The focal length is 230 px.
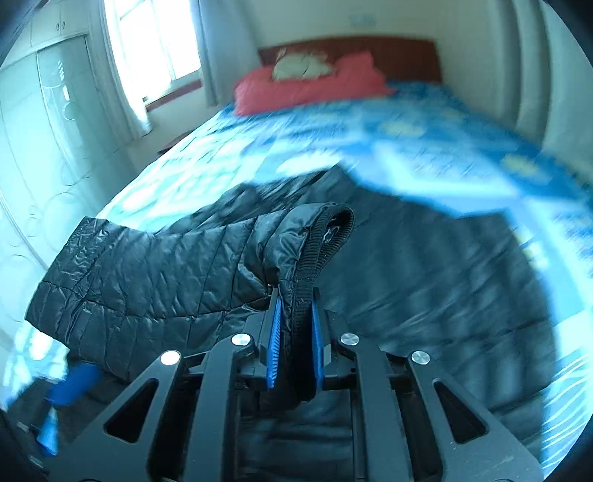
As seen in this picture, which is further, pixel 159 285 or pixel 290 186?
pixel 290 186

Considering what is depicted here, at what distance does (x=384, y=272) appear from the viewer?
18.6 cm

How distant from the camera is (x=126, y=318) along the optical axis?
0.17 m

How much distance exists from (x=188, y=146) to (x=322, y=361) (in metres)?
0.95

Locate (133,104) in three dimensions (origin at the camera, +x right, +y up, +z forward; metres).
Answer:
(-1.342, 1.121, 1.269)

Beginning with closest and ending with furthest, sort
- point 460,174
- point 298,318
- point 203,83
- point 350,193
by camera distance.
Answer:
point 298,318
point 350,193
point 460,174
point 203,83

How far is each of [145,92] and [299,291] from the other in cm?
232.7

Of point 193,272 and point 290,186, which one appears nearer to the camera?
point 193,272

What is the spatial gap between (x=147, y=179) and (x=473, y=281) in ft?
2.72

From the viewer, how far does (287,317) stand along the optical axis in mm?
98

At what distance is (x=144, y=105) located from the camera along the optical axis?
4.631 feet

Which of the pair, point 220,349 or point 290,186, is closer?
point 220,349

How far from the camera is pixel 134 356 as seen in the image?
141 millimetres

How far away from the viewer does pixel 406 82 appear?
1.03m

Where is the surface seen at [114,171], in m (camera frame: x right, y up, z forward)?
(-1.773, 0.676, 1.629)

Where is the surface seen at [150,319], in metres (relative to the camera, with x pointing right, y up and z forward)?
(-0.130, -0.070, 0.165)

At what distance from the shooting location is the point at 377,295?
0.17m

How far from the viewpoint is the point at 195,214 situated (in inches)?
12.37

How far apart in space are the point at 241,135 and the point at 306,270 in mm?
721

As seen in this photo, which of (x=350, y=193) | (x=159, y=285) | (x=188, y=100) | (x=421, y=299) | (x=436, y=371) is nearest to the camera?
(x=436, y=371)

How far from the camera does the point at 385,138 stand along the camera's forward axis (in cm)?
45.6

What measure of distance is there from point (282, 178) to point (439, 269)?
0.30 metres

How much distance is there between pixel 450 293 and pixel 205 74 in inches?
65.59
